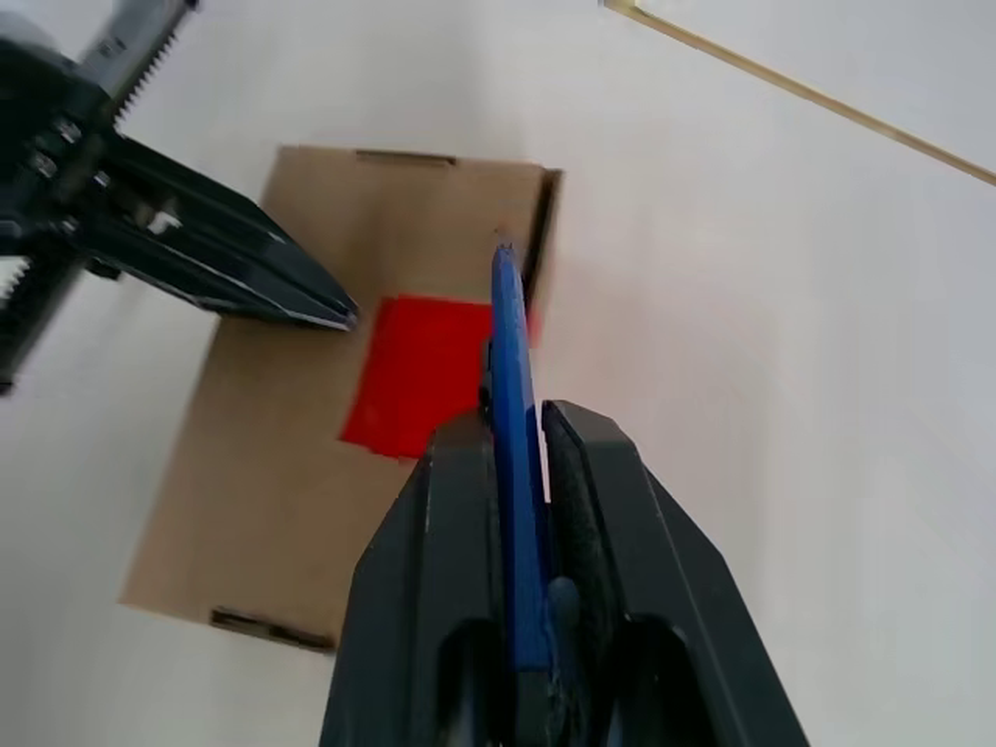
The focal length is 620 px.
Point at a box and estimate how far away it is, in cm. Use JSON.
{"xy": [305, 497], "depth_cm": 13.7}
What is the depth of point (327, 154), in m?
0.177
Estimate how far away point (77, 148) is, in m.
0.140
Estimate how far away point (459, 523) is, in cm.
6.5
